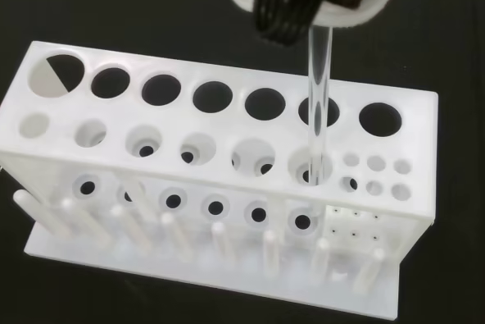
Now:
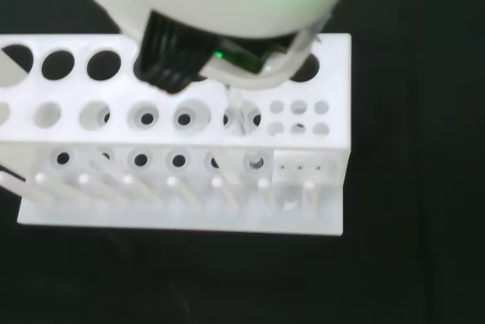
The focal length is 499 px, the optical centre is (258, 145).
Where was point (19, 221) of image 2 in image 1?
[26, 250]
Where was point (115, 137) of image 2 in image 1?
[161, 166]
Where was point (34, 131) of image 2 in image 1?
[71, 149]
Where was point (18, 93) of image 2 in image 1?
[61, 106]
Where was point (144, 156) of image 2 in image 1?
[178, 197]
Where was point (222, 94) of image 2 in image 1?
[292, 138]
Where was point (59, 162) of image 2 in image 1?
[82, 191]
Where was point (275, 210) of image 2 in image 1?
[323, 279]
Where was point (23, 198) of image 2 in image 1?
[36, 224]
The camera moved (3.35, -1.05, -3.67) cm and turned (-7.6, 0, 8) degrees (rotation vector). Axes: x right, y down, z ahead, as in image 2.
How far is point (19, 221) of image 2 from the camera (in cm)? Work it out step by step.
Same point in image 1: (26, 250)
Lens distortion: small
Without the rotation = (26, 250) rotated by (7.6, 0, -8) degrees = (43, 213)
Parallax in x = 43 - 19 = 24 px
Pixels from centre = 43 - 258 = -215 px
Depth = (focal length * move right - pixels from centre * move ahead) / parallax = (499 * 3.35 - (-215) * (-3.67)) / 24 = (1671.65 - 789.05) / 24 = 882.6 / 24 = 36.8 cm
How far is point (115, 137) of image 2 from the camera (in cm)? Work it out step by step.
Same point in image 1: (161, 166)
Lens distortion: small
Without the rotation = (161, 166) rotated by (7.6, 0, -8) degrees = (160, 113)
Parallax in x = 160 - 115 = 45 px
Pixels from centre = 160 - 258 = -98 px
Depth = (focal length * move right - pixels from centre * move ahead) / parallax = (499 * 3.35 - (-98) * (-3.67)) / 45 = (1671.65 - 359.66) / 45 = 1311.99 / 45 = 29.2 cm
